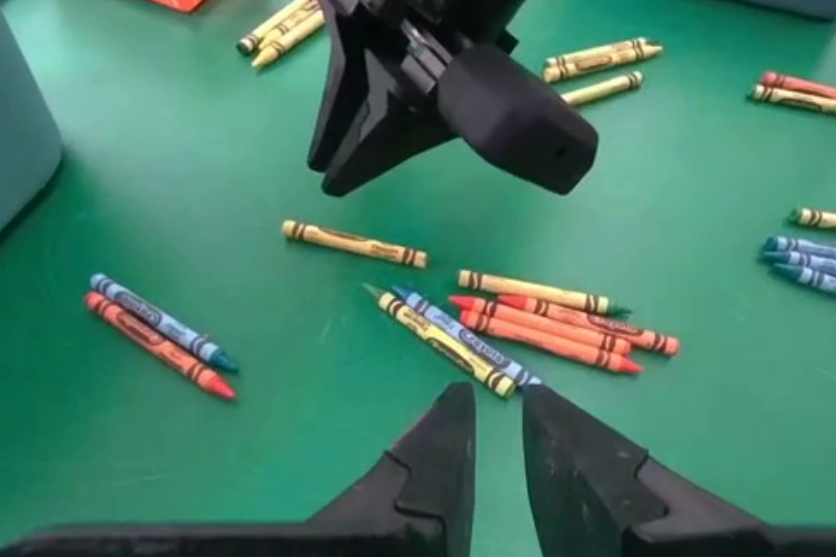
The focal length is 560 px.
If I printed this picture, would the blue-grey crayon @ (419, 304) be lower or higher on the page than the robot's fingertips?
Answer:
Higher.
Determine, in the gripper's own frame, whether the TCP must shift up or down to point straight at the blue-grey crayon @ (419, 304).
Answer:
Down.
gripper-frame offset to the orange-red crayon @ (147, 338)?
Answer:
Left by 6.0 inches, down by 1.8 inches, forward by 5.6 inches.
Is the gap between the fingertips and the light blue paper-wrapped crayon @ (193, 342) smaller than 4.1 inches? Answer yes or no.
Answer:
No.
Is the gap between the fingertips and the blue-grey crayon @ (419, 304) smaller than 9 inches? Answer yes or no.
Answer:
Yes.
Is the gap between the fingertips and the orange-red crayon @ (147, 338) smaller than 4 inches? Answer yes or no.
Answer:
No.
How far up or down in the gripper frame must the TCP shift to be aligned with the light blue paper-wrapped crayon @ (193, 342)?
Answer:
Down by 1.9 inches.
